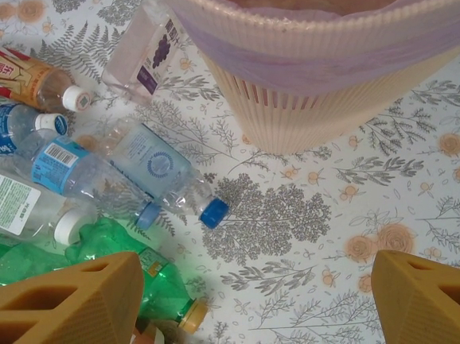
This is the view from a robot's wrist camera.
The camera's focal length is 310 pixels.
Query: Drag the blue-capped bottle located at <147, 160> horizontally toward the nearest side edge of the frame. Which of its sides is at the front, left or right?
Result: left
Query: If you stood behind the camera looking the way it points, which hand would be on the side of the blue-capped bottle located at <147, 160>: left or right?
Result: left
